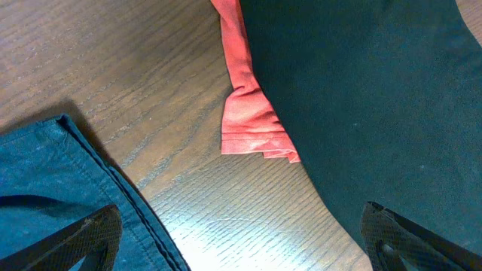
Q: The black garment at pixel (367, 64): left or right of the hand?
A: Right, I think.
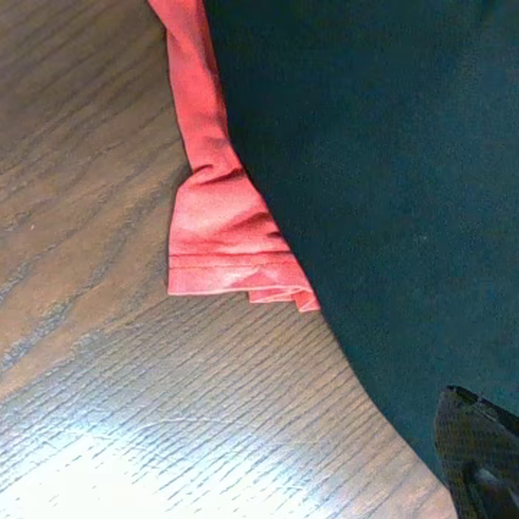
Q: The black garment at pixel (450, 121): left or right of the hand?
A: Right, I think.
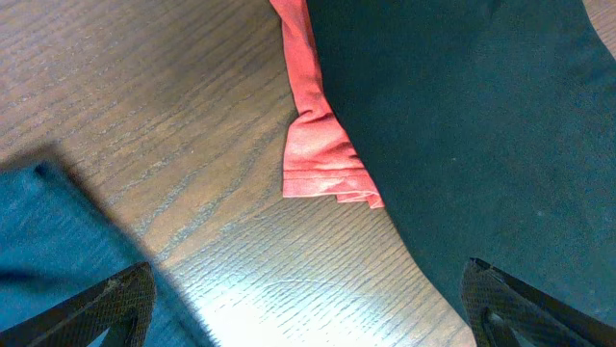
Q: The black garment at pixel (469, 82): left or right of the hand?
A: Right, I think.
